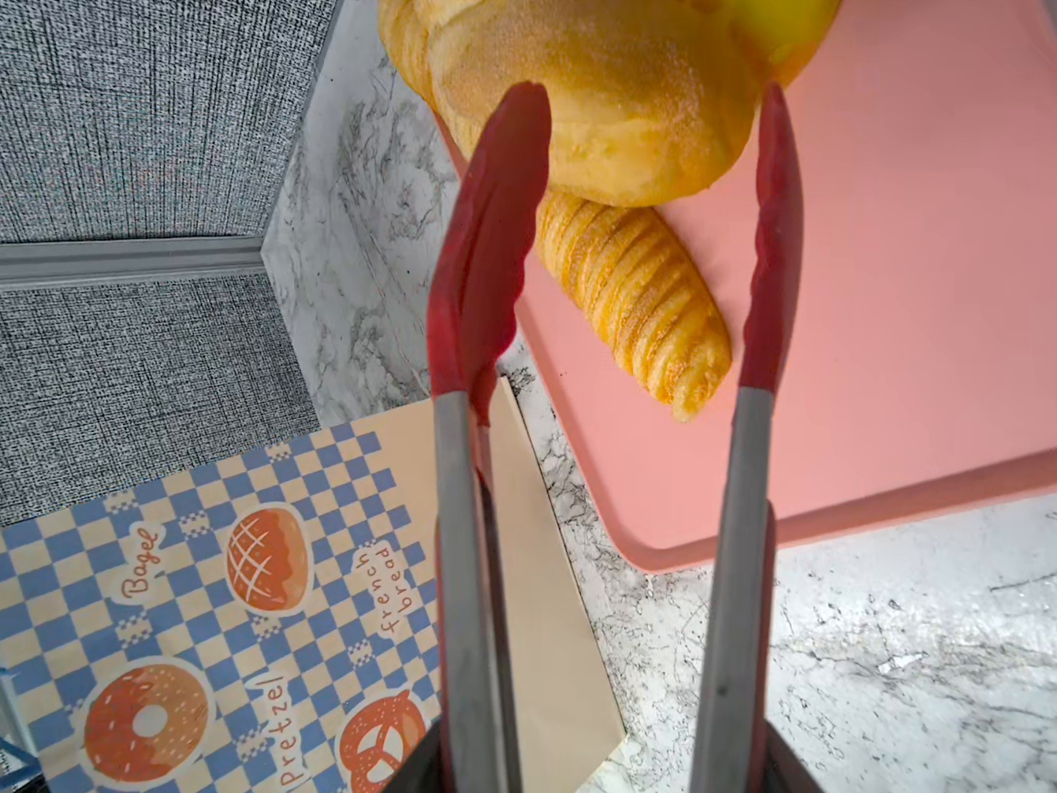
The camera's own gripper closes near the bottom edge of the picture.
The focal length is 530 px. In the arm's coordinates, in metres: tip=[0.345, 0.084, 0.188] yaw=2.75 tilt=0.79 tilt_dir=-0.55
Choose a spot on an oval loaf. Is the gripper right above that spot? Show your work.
Oval loaf: at (608, 100)
Where the gripper would land: (908, 469)
Error right in the image ≈ -0.090 m
Error up in the image ≈ 0.120 m
Image right, in the arm's axes = (cos(yaw), sin(yaw)) = (cos(2.75), sin(2.75)) = (-0.924, 0.382)
Image up, in the arm's axes = (-sin(yaw), cos(yaw)) = (-0.382, -0.924)
Move = error right * image right + error up * image up = -0.090 * (-0.924, 0.382) + 0.120 * (-0.382, -0.924) = (0.037, -0.145) m
New position = tip + move = (0.345, 0.084) + (0.037, -0.145) = (0.382, -0.061) m
Length of the move = sqrt(0.037^2 + (-0.145)^2) = 0.150 m
Lined up (within 0.02 m)? 0.150 >= 0.02, so no
